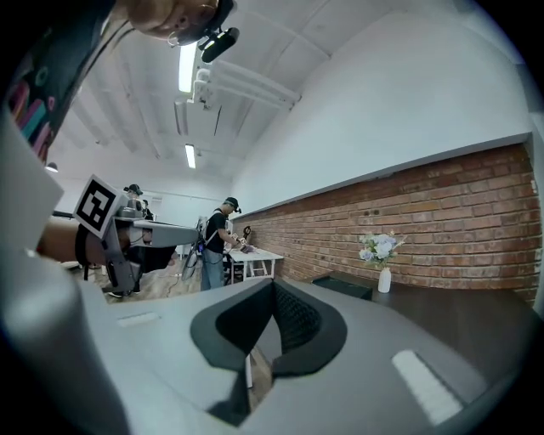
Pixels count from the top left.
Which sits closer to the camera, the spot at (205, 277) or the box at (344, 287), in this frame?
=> box at (344, 287)
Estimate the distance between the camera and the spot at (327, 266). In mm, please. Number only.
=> 975
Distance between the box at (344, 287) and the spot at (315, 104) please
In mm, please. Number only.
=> 1584
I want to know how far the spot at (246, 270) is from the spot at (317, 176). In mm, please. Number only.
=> 1171
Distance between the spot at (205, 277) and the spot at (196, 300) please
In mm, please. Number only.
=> 1610
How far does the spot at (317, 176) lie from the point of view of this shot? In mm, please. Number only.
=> 1021
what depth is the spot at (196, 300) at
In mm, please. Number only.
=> 60
